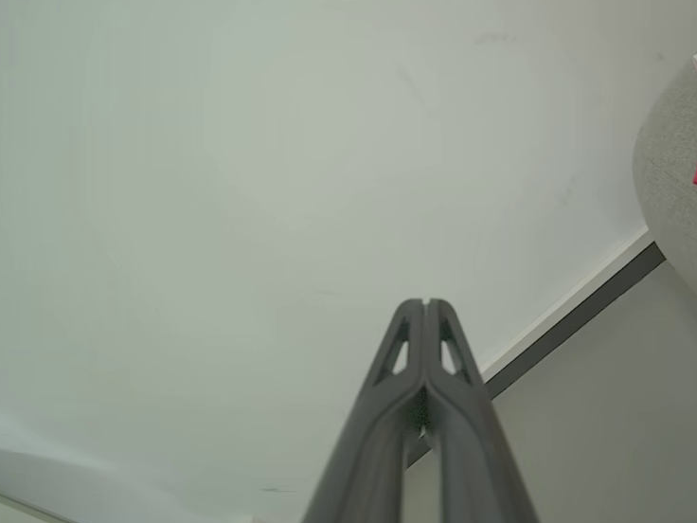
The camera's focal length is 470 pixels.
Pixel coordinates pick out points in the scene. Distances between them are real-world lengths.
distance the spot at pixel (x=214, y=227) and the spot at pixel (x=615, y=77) Around 58.0 centimeters
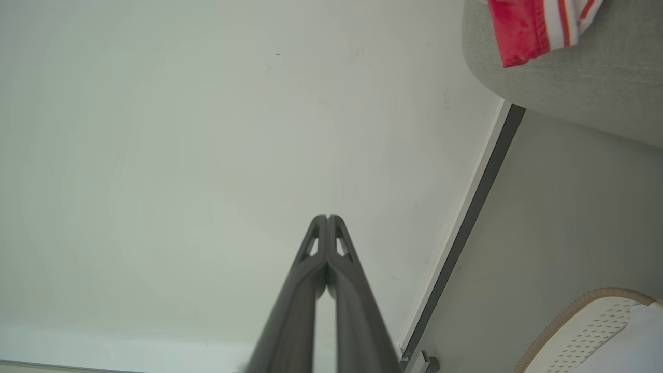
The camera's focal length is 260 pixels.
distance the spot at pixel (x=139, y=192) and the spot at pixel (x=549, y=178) Around 97.9 centimeters
